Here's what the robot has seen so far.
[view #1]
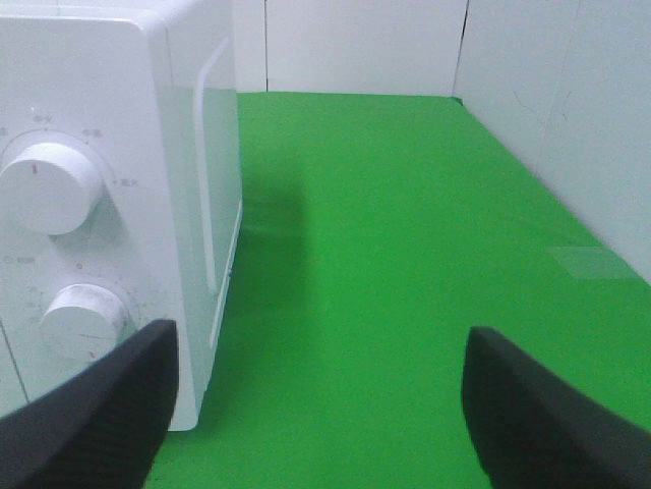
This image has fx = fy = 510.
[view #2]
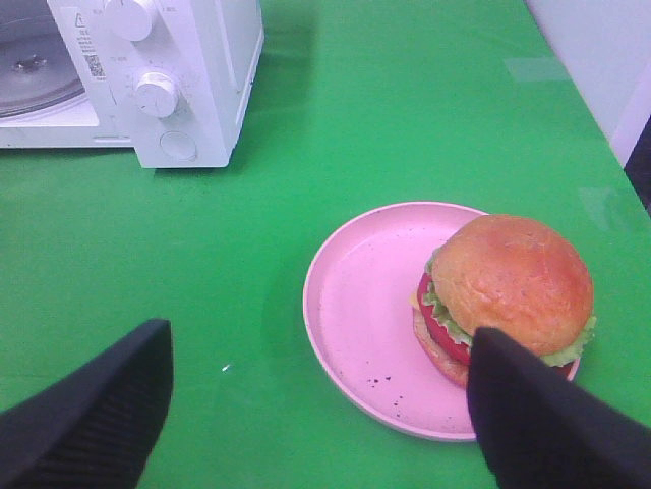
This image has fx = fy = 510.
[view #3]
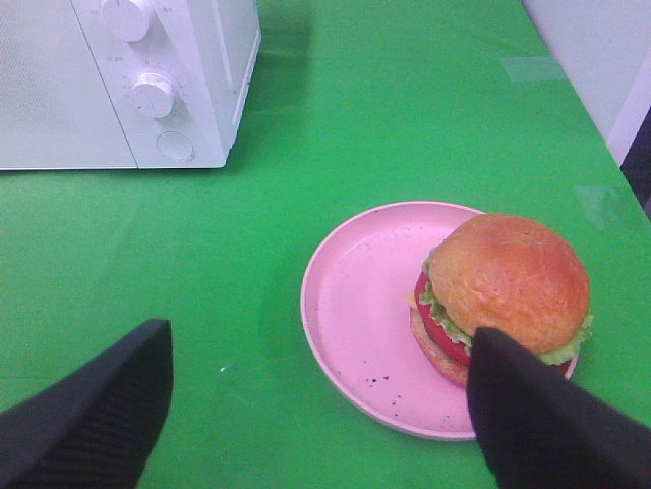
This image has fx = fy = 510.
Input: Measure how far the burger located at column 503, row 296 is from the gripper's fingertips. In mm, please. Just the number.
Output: 216
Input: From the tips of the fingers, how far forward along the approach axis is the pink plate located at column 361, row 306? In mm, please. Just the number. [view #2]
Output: 261
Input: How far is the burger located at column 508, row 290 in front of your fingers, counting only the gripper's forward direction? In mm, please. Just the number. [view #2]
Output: 170
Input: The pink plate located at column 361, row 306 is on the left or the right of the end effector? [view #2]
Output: right
